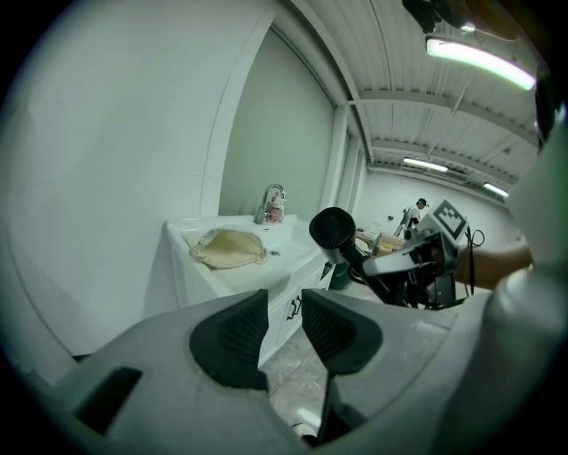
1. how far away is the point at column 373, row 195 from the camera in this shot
407.3 cm
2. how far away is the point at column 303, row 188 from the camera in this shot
154.3 cm
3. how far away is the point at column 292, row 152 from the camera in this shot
121.4 cm
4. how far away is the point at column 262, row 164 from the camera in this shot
97.9 cm
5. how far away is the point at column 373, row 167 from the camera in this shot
385.2 cm
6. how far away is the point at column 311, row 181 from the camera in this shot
163.8 cm
